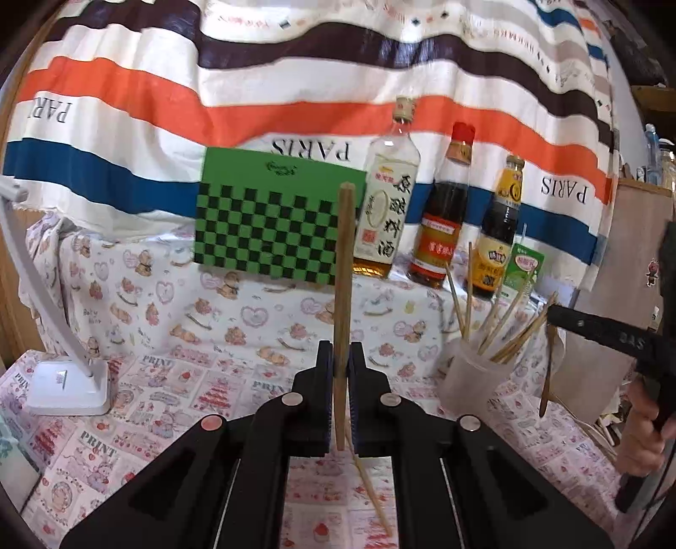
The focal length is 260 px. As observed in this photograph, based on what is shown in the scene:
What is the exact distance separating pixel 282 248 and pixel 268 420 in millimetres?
223

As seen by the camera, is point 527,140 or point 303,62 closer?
point 303,62

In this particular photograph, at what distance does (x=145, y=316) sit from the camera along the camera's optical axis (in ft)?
0.965

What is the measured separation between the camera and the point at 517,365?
42.2 centimetres

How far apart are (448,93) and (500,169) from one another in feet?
0.473

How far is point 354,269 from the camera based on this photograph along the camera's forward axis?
346 millimetres

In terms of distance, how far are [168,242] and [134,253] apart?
54mm

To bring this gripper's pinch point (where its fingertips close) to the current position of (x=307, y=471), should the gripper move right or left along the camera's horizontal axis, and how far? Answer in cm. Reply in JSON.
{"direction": "left", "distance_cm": 2.8}

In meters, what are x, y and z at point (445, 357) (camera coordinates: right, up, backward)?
(0.179, -0.123, -0.387)

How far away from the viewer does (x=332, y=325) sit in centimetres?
33.7

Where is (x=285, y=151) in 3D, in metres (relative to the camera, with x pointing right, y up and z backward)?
(-0.078, 0.200, -0.356)

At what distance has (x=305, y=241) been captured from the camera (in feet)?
0.882

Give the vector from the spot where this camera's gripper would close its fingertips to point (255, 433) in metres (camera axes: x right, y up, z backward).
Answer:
(-0.020, -0.004, 0.075)

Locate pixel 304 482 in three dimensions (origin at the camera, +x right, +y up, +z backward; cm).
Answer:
(-3.0, -18.7, -18.8)

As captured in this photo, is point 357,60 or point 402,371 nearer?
point 357,60

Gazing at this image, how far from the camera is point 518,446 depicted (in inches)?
9.61

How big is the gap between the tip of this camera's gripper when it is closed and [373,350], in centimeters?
24.4

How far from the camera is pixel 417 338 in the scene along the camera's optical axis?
1.188 ft

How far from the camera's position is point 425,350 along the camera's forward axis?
37.3cm

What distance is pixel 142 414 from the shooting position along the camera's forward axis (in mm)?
197

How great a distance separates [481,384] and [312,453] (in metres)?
0.311

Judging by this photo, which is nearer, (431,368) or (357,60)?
(357,60)

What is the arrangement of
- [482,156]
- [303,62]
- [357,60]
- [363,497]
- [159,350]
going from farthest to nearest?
[482,156] → [159,350] → [357,60] → [303,62] → [363,497]

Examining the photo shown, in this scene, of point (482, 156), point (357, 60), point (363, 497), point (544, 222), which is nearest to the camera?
point (363, 497)

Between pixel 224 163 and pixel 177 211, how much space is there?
0.139 m

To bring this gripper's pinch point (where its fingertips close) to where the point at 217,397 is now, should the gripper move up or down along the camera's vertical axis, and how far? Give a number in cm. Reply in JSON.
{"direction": "down", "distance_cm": 10.1}

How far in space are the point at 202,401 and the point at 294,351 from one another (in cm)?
14.4
